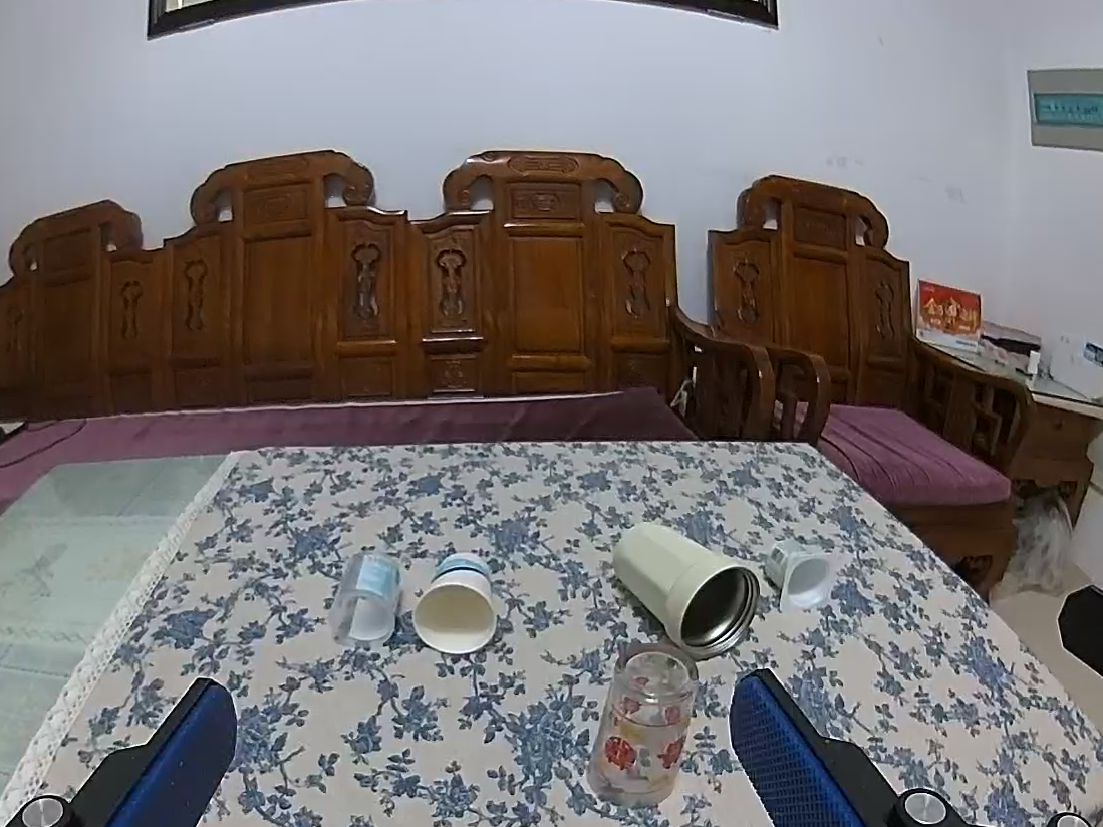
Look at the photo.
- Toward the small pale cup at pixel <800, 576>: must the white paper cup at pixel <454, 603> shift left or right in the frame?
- right
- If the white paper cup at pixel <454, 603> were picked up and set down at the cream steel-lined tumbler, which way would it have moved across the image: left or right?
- right
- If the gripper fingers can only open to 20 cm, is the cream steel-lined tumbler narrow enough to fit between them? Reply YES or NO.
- YES
